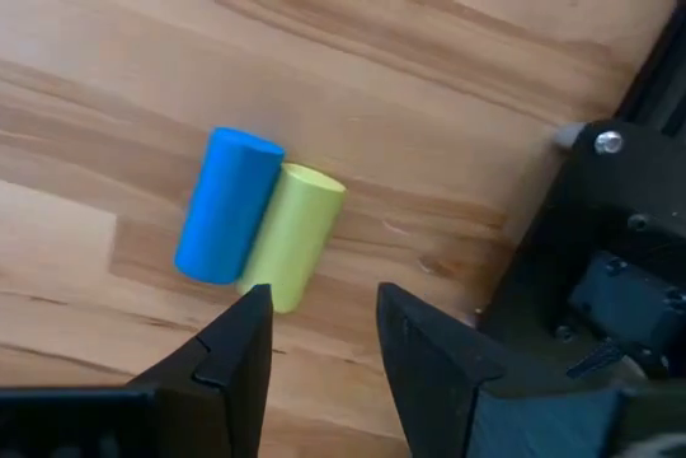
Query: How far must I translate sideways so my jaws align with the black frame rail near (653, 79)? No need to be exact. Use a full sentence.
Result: Lining my fingers up with the black frame rail near (653, 79) takes a sideways move of 14 centimetres right.
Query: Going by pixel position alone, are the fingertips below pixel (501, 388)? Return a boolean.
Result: False.
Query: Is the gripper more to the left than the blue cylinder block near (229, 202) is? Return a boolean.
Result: false
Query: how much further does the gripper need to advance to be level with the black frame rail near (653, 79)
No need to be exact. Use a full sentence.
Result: Moving straight along its axis, the tool tip reaches the level of the black frame rail near (653, 79) after 8 centimetres.
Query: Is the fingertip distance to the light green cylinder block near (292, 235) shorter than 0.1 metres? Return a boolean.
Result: true
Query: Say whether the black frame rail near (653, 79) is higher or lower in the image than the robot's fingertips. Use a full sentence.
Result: In the image, the black frame rail near (653, 79) appears higher than the robot's fingertips.
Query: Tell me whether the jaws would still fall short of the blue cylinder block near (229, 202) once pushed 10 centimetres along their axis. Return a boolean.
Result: false
